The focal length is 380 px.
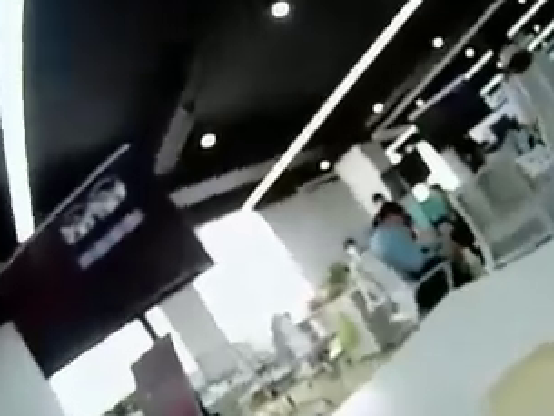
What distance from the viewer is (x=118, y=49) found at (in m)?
2.357

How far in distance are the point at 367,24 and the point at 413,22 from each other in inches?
41.02

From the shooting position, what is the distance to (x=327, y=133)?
567.0cm

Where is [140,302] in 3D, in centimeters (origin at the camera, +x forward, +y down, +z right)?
(81.8, 21.3, -30.9)

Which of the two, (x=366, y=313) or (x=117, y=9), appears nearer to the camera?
(x=117, y=9)

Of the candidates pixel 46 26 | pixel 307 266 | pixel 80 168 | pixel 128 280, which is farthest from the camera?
pixel 307 266

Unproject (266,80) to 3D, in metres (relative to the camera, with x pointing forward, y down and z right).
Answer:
(3.760, -1.291, -0.063)

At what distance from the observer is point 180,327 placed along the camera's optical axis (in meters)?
4.627

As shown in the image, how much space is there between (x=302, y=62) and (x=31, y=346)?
3.639m

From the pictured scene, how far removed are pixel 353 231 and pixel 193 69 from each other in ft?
12.697

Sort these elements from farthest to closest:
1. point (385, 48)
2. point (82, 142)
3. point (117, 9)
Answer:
point (385, 48)
point (82, 142)
point (117, 9)

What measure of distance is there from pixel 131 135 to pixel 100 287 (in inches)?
106.85

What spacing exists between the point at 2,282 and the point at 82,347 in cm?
32.4

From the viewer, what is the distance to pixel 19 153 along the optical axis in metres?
1.909

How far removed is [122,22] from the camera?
7.108 ft

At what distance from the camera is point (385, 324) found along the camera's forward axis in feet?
12.458

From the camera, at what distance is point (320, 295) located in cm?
452.2

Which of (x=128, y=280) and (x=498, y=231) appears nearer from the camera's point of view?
(x=128, y=280)

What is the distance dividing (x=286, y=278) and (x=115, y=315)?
464.3 centimetres

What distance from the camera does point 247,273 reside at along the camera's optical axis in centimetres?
527.8

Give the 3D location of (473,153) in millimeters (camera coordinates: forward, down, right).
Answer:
(2270, -406, 1285)

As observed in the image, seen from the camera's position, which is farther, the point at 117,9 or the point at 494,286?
the point at 117,9

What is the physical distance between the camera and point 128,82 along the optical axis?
2687mm
